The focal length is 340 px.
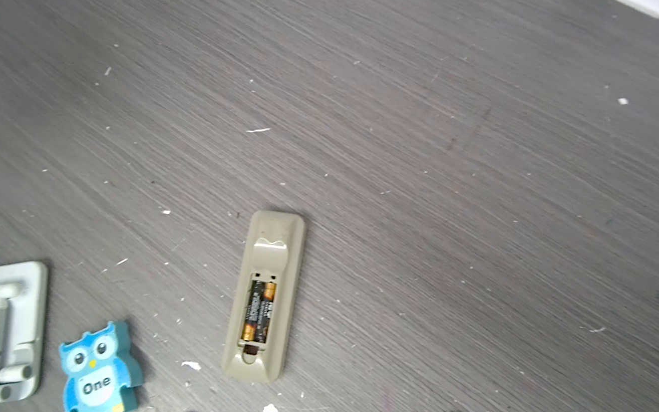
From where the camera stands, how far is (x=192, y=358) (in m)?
0.276

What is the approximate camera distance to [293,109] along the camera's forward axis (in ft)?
1.165

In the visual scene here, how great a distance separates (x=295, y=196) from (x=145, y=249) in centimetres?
14.7

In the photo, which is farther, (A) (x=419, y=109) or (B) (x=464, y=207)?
(A) (x=419, y=109)

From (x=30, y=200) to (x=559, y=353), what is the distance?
50.3 centimetres

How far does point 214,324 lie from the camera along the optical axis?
28.5cm

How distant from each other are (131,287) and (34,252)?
107 millimetres

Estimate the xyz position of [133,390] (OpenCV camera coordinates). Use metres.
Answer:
(-0.164, 0.144, 0.266)

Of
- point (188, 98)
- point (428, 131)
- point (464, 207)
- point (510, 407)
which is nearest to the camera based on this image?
point (510, 407)

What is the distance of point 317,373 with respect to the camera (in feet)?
0.878

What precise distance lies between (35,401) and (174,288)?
0.142 metres

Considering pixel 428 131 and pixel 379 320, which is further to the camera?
pixel 428 131

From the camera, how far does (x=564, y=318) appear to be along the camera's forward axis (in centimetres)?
27.5

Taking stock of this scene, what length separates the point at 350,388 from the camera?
0.863ft

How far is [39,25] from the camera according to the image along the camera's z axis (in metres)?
0.410

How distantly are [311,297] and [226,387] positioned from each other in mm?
98

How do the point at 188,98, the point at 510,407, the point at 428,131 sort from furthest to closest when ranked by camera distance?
the point at 188,98, the point at 428,131, the point at 510,407

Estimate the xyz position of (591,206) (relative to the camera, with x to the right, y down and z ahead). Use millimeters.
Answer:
(235, 1, 307)

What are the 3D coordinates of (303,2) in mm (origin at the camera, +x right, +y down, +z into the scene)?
(-30, -213, 402)

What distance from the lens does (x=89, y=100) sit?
0.370m

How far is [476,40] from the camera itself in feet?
1.230

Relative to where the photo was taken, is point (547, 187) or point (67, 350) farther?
point (547, 187)

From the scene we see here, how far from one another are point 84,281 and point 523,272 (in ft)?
1.295
